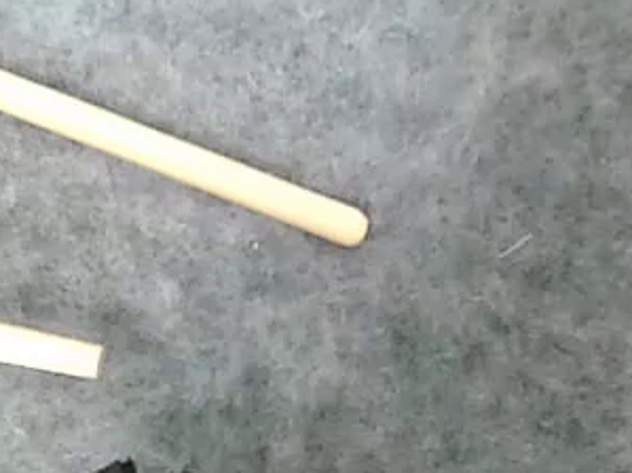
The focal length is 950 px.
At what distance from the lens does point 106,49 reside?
0.144 meters

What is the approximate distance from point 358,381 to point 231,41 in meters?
0.054

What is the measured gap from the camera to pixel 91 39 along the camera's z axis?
14.5 centimetres

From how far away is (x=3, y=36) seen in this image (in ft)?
0.471

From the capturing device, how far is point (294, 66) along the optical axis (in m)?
0.146

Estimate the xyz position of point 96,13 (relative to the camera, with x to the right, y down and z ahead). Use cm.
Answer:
(-3.3, -3.3, 14.5)

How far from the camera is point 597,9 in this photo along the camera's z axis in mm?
150

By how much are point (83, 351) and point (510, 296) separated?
2.43 inches

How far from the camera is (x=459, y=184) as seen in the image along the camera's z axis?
5.64 inches

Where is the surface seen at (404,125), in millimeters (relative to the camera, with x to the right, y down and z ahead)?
(13, -16, 145)

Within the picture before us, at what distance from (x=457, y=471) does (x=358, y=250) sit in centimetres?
3.5

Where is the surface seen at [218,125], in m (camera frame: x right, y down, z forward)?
(-0.014, -0.016, 0.143)

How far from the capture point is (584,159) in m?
0.145

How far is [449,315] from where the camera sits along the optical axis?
13.9cm

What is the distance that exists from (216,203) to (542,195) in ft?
0.154

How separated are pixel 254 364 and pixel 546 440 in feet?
0.139

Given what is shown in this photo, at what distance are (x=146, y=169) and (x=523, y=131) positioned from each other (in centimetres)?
5.5

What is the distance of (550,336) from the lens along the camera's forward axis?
139 millimetres
